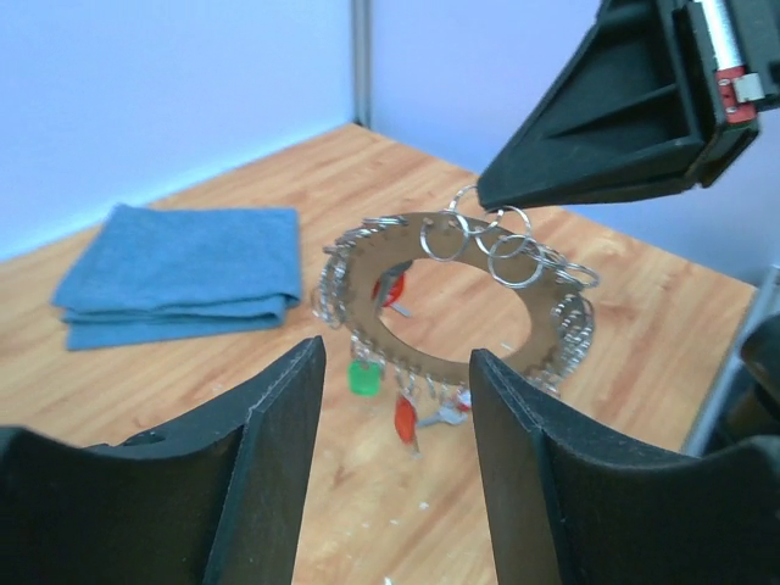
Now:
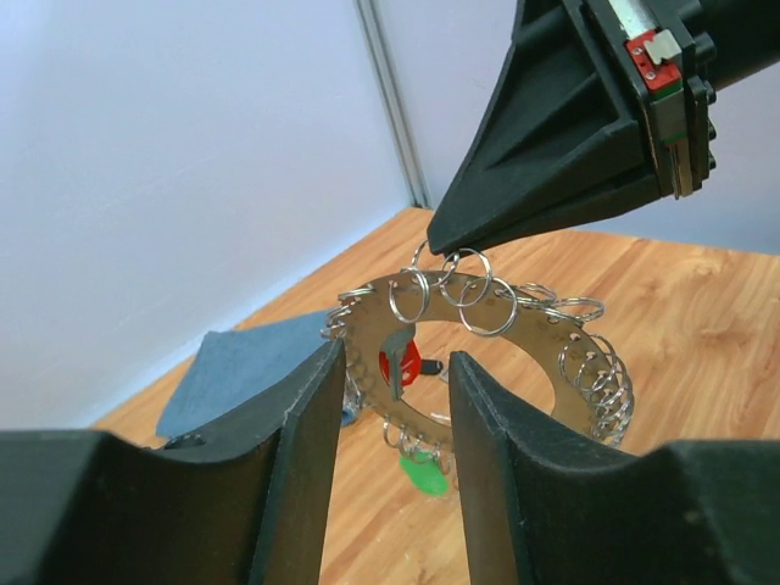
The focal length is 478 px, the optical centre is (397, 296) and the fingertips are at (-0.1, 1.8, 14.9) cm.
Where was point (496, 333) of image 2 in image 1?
[517, 286]
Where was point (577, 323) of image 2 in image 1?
[578, 287]
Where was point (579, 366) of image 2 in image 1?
[562, 320]
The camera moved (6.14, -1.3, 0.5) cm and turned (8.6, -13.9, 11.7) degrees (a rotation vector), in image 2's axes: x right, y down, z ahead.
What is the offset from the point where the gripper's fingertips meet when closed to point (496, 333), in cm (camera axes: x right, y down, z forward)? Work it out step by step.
Same point in image 1: (517, 286)
Lens distortion: small
With the camera's turn undone = (517, 286) rotated by (-8.6, 13.9, -11.7) degrees = (654, 321)
Shift in x = 654 - 496 = 158 px
Pixels from centre = 654 - 397 = 257 px
Depth = (focal length * move right - pixels from centre * move ahead) / shift = (478 * 6.14 - 257 * 0.5) / 158 = (2934.92 - 128.5) / 158 = 2806.42 / 158 = 17.8 cm
Right of the camera = (x - centre x) * depth / focal length = (496 - 397) * 17.8 / 478 = 3.7 cm
Down from the camera = (y - centre y) * depth / focal length = (333 - 296) * 17.8 / 478 = 1.4 cm
Offset = (right, down, depth) - fingertips = (3.7, 1.4, 17.8) - (-0.1, 1.8, 14.9) = (3.8, -0.4, 2.9) cm
Would the fingertips close on that exact spot? no
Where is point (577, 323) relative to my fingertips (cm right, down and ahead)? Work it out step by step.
Same point in image 1: (578, 287)
Lens distortion: small
With the camera's turn undone = (578, 287) rotated by (-8.6, 13.9, -11.7) degrees = (728, 308)
Shift in x = 728 - 577 = 151 px
Pixels from centre = 728 - 397 = 331 px
Depth = (focal length * move right - pixels from centre * move ahead) / shift = (478 * 6.14 - 331 * 0.5) / 151 = (2934.92 - 165.5) / 151 = 2769.42 / 151 = 18.3 cm
Right of the camera = (x - centre x) * depth / focal length = (577 - 397) * 18.3 / 478 = 6.9 cm
Down from the camera = (y - centre y) * depth / focal length = (323 - 296) * 18.3 / 478 = 1.0 cm
Offset = (right, down, depth) - fingertips = (6.9, 1.0, 18.3) - (-0.1, 1.8, 14.9) = (7.0, -0.8, 3.4) cm
Would the fingertips close on that exact spot? no
